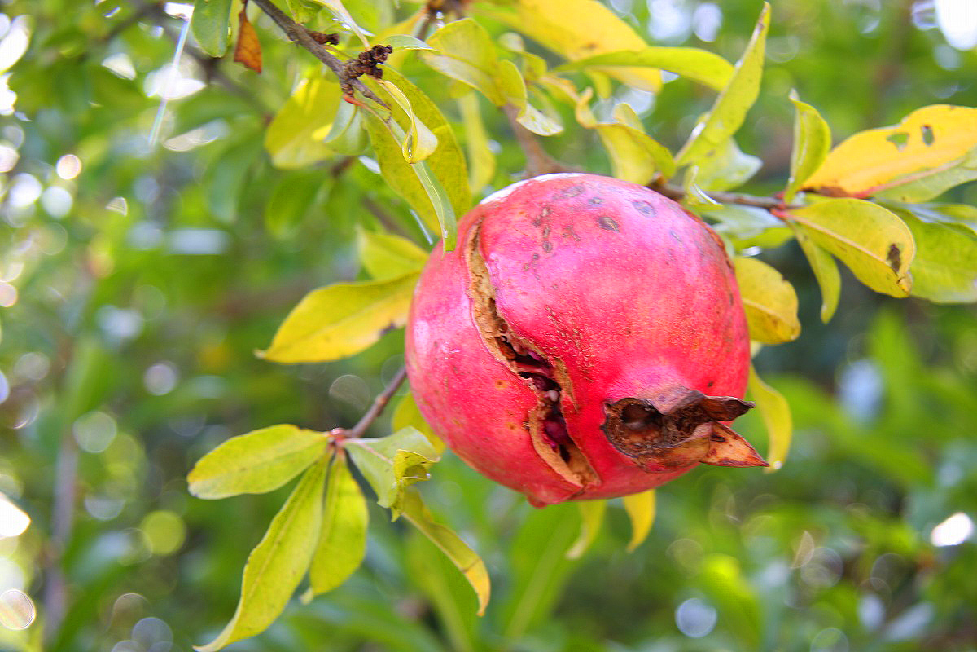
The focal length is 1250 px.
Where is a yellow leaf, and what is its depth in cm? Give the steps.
Pixel: (341, 321)
Endpoints: (260, 356), (415, 284)
Size in pixels = sqrt((415 - 260)**2 + (356 - 284)**2) = 171 px
Real size ~ 4.6 cm
Distance from the camera = focal length * real size / size in pixels = 1250 * 4.6 / 171 = 33.6 cm
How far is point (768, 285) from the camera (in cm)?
32.2
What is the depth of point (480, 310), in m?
0.28
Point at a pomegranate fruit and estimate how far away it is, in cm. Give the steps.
Pixel: (582, 340)
Endpoints: (415, 290), (743, 390)
Size in pixels = sqrt((743 - 415)**2 + (390 - 290)**2) = 343 px
Real size ~ 7.6 cm
Distance from the camera = focal length * real size / size in pixels = 1250 * 7.6 / 343 = 27.7 cm
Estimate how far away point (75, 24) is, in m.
0.40
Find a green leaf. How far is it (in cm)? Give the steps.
Pixel: (663, 60)
Endpoints: (558, 67), (732, 68)
Size in pixels = sqrt((732 - 558)**2 + (68 - 67)**2) = 174 px
Real size ~ 4.8 cm
Distance from the camera = focal length * real size / size in pixels = 1250 * 4.8 / 174 = 34.5 cm
